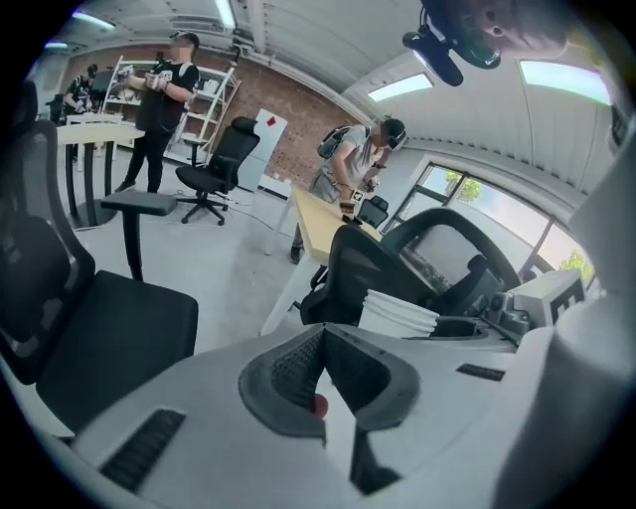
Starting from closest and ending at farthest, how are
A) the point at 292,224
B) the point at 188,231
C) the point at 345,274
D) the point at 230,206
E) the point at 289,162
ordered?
the point at 345,274 → the point at 188,231 → the point at 230,206 → the point at 292,224 → the point at 289,162

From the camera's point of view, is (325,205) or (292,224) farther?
(292,224)

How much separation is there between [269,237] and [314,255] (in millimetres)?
1492

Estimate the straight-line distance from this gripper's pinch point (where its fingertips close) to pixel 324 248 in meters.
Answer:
0.401

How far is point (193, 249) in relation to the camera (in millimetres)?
1031

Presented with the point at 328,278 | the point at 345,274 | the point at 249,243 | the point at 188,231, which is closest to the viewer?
the point at 345,274

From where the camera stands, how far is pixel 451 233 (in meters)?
0.219

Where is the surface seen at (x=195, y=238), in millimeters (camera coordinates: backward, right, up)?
(-1127, -1143, 120)

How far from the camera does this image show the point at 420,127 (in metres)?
2.202

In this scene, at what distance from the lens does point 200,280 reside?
2.877 ft

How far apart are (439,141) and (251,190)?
13.207ft

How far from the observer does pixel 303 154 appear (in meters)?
3.115

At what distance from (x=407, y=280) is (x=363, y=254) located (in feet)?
0.323

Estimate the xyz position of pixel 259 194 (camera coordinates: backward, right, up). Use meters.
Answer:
(-2.939, -1.294, 1.213)

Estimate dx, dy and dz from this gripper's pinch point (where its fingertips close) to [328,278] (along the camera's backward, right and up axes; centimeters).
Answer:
(-36.5, 1.7, -3.6)

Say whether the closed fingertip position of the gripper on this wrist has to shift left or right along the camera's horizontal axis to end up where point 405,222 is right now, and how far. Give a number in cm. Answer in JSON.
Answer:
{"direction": "right", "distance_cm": 17.6}

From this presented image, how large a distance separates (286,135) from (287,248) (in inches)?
105.82

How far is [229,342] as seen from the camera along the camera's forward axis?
0.694 meters

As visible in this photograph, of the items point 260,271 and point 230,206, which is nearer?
point 260,271

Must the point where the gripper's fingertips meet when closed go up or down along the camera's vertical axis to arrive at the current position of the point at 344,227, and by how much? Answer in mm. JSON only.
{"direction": "up", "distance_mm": 104}

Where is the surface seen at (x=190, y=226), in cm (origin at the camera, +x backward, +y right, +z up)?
(-118.6, -128.2, 24.7)

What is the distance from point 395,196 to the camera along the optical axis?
316.6cm

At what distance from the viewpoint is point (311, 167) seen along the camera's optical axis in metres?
3.335

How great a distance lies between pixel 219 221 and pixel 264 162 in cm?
172.8

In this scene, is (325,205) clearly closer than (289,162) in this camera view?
Yes

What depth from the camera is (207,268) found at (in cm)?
98.2

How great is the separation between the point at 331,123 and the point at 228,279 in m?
3.760
